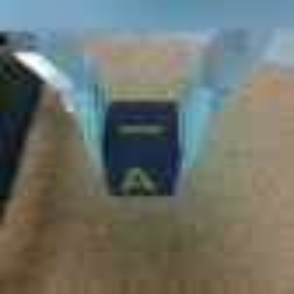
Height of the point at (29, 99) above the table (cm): 14
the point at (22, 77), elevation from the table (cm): 14
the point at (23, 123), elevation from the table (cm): 14
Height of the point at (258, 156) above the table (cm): 0
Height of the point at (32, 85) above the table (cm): 14
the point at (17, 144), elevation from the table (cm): 14
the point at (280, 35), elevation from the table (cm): 4
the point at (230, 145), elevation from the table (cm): 0
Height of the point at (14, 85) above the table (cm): 14
